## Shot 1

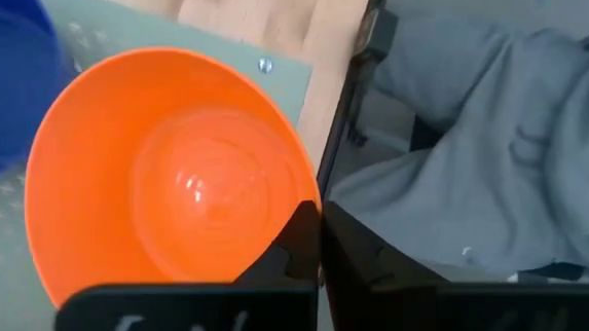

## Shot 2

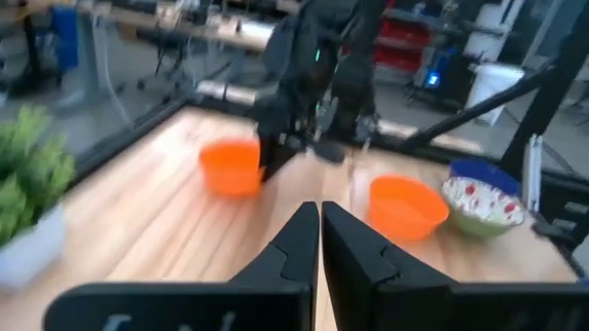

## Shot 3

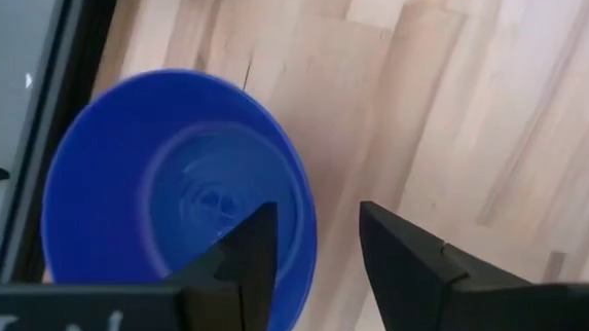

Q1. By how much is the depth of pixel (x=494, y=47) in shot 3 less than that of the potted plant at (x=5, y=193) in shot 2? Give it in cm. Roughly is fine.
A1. 13 cm.

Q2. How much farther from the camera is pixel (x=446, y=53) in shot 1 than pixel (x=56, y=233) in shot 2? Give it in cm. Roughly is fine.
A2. 28 cm.

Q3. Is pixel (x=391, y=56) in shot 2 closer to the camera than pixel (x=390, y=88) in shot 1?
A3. No.

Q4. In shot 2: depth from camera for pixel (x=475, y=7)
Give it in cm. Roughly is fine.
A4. 372 cm.

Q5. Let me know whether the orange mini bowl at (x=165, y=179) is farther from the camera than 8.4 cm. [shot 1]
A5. Yes.

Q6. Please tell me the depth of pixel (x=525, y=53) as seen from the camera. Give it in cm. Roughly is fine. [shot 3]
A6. 13 cm.

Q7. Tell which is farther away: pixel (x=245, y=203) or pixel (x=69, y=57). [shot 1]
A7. Pixel (x=69, y=57).

